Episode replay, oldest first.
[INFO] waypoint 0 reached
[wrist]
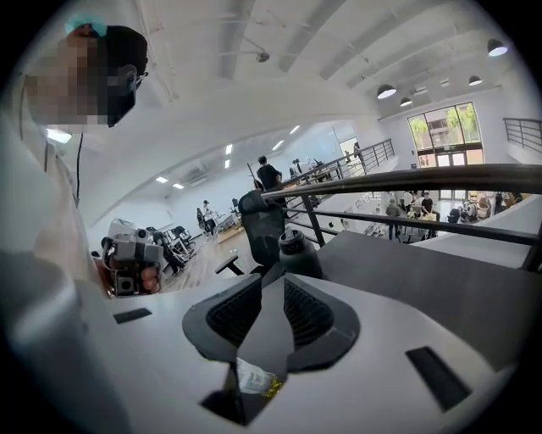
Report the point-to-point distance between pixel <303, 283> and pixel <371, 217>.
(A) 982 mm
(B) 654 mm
B
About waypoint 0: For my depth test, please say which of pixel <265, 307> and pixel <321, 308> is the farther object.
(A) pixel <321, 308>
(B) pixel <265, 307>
B
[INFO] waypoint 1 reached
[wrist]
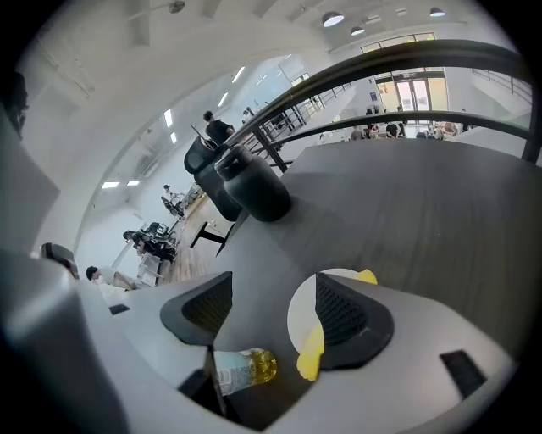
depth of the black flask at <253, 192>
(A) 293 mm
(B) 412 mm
A
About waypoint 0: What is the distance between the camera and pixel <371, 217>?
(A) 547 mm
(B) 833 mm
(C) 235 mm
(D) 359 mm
A
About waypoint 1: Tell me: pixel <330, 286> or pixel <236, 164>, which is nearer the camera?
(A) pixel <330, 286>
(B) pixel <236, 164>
A
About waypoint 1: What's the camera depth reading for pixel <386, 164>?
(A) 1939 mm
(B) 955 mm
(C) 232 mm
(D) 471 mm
C
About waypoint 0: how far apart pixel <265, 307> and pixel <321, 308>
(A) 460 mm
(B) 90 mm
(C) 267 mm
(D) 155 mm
A
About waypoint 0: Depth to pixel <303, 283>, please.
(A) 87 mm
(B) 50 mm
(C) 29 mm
A
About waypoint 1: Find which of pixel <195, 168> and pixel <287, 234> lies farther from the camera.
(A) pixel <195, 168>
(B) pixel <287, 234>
A
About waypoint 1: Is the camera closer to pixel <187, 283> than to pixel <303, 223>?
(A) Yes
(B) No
A
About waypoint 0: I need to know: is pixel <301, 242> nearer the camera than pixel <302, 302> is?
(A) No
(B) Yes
A
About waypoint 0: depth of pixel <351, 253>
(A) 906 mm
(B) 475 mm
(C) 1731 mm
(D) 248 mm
B
